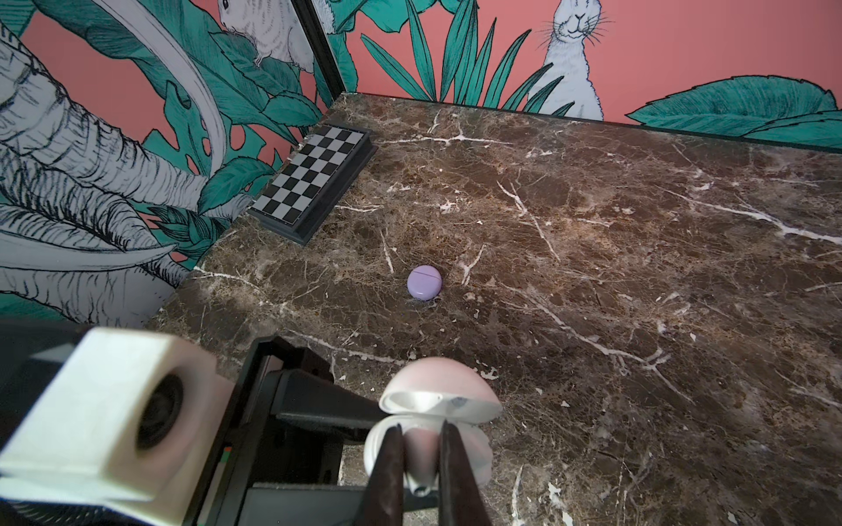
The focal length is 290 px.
<question>From the camera's point of view, is the checkerboard at [314, 178] or the closed lilac case at [424, 283] farther away? Return JSON.</question>
<answer>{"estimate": "checkerboard"}</answer>
<question>Can the hand, opened 1 inch, get around the closed lilac case at [424, 283]? Return JSON.</question>
<answer>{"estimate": false}</answer>
<question>What distance is the white earbud at [419, 469] from the camera at (inches)? Return JSON.</question>
<answer>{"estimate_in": 3.7}</answer>
<question>please estimate depth for the marble table at [638, 228]
I need it in inches. Return JSON.</question>
<answer>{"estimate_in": 16.2}</answer>
